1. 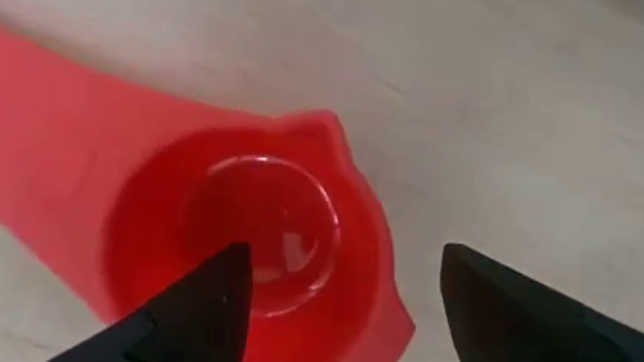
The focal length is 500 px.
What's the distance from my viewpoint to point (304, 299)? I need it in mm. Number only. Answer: 122
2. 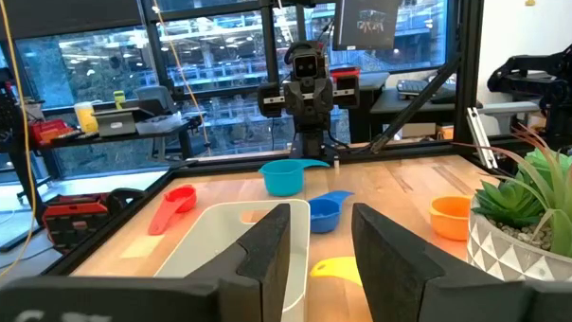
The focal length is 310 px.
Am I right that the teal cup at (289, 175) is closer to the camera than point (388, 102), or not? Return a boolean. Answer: True
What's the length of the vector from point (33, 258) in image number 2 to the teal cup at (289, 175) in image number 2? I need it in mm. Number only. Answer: 2479
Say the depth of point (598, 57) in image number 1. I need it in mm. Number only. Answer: 127
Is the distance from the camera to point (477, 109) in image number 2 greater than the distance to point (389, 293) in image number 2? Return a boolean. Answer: True
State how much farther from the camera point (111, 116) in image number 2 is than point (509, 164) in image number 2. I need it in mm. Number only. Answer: 1264
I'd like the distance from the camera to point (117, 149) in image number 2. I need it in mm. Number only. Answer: 3431
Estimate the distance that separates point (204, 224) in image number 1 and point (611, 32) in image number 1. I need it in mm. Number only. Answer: 111
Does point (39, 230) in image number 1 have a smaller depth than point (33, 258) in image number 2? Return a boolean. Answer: True
